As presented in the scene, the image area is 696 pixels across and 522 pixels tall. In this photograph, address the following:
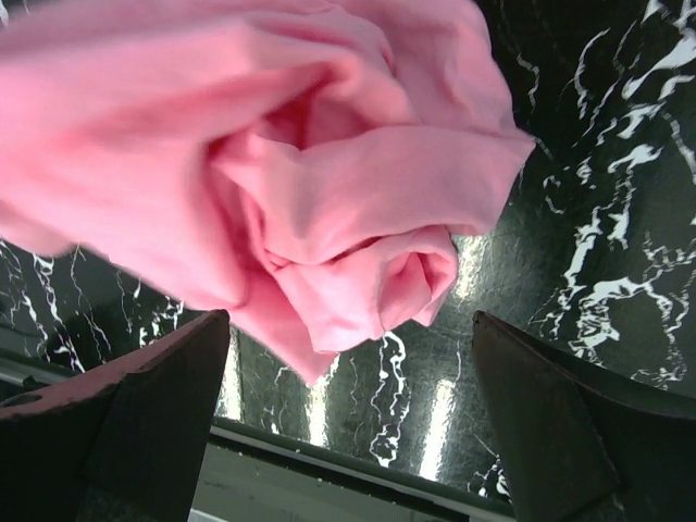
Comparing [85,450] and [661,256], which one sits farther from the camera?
[661,256]

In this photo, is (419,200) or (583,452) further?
(419,200)

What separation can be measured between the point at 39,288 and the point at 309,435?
301mm

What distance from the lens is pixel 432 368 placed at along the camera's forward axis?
315mm

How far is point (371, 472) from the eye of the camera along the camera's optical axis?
0.38 m

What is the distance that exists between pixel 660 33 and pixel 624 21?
1.7 cm

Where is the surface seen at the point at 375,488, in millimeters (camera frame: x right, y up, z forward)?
(22, -206, 391)

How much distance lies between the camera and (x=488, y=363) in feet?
0.43

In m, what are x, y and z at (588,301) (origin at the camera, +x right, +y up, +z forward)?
(0.145, -0.022, 0.259)

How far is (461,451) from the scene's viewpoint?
34.1 cm

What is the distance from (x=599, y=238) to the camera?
0.24 m

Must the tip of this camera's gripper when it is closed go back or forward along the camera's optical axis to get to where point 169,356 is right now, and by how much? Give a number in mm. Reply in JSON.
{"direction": "back", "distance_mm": 47}

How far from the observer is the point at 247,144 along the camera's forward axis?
17.2 cm

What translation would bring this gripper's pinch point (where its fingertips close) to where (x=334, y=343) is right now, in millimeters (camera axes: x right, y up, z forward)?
(-7, -20, 65)

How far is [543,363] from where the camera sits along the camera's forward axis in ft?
0.31

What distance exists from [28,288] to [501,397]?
0.47 meters

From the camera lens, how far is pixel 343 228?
184 millimetres

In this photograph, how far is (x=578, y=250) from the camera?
0.25m

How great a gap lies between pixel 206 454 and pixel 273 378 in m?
0.15

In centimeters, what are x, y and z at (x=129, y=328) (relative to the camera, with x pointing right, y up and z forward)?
(-21.0, -6.0, 40.0)

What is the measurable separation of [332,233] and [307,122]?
4.9 centimetres

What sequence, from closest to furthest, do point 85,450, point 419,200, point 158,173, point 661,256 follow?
1. point 85,450
2. point 158,173
3. point 419,200
4. point 661,256

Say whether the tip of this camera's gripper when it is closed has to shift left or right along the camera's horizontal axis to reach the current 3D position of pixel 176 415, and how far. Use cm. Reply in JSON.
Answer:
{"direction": "left", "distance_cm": 4.2}

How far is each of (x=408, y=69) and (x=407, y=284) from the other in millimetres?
102

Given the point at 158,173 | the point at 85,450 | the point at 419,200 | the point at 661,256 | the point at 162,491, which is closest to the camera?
the point at 85,450

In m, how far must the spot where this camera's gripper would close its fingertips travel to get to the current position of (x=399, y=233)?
0.06

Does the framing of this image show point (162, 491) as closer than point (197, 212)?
Yes
